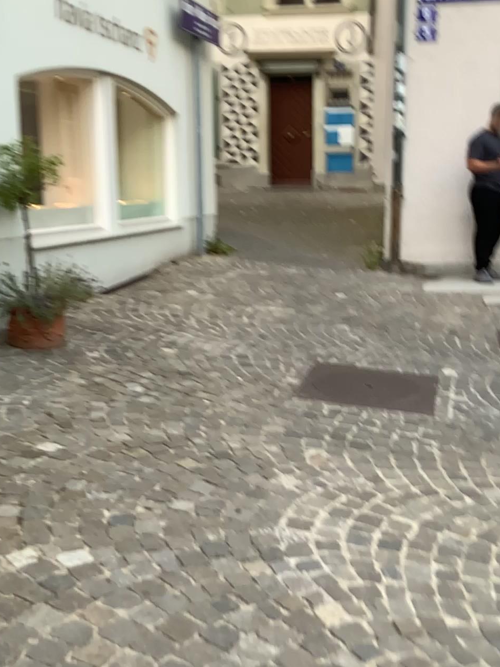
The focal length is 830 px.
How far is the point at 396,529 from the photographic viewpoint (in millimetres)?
3227

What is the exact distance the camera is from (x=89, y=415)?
14.1 feet

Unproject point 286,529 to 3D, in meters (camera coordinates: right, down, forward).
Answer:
(0.14, 0.75, 3.15)

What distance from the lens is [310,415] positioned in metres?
4.55

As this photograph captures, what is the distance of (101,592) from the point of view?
8.53 feet

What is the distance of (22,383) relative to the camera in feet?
15.6

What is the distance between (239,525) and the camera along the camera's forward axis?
315 centimetres

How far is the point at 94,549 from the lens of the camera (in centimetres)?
287

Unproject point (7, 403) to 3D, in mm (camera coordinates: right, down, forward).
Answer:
(-1266, 367, 4387)

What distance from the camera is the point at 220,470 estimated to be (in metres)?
3.69

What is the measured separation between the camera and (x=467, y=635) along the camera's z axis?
256 cm
